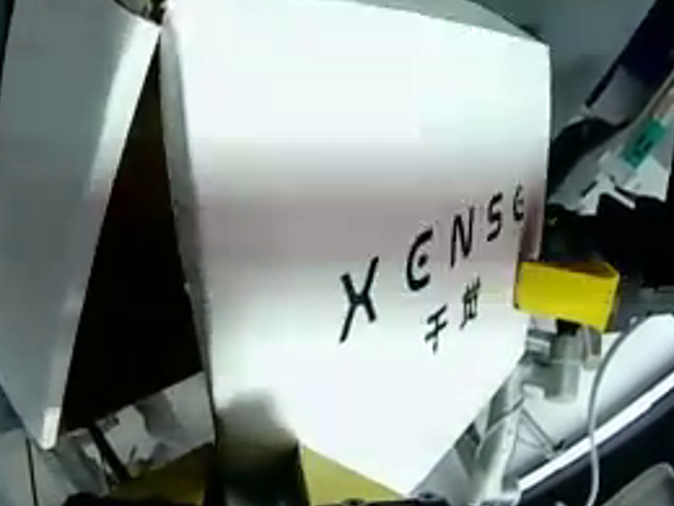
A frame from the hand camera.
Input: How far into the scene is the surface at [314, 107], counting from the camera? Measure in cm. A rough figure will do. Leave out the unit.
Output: 10
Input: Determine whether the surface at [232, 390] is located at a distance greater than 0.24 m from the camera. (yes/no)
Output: No.
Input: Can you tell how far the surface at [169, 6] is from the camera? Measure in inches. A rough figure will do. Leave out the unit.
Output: 3
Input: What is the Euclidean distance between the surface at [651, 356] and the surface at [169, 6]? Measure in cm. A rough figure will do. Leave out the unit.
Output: 544
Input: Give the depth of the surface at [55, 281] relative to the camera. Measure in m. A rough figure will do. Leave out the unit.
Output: 0.10
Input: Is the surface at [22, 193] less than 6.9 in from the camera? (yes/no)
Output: Yes.
